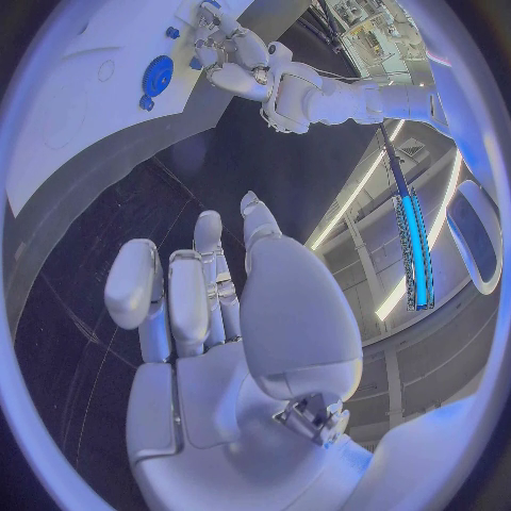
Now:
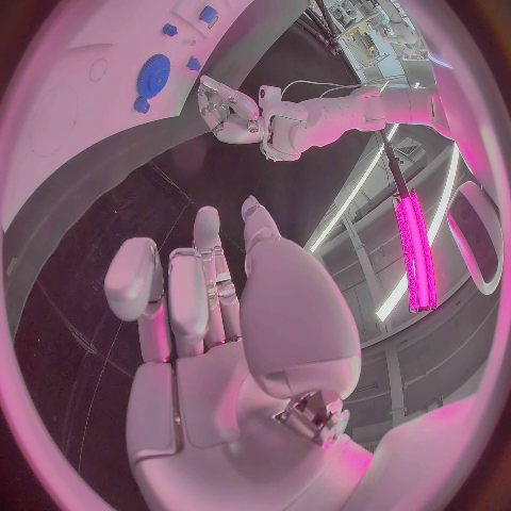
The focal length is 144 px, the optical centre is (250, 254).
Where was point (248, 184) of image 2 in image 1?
[250, 181]
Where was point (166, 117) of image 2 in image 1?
[170, 114]
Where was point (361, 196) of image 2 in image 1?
[363, 195]
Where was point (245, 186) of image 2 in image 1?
[246, 184]
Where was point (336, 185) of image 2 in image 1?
[338, 184]
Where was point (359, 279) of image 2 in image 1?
[360, 278]
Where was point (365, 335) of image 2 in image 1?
[365, 335]
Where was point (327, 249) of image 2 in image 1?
[328, 247]
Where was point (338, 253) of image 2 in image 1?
[339, 252]
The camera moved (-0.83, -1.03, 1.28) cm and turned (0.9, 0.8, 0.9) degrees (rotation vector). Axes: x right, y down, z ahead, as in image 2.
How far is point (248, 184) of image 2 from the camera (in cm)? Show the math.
In image 1: (250, 181)
Lens distortion: too large to triangulate
Estimated depth ~ 102.7 cm
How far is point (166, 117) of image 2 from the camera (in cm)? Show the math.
In image 1: (170, 114)
Lens distortion: too large to triangulate
Estimated depth ~ 24.4 cm
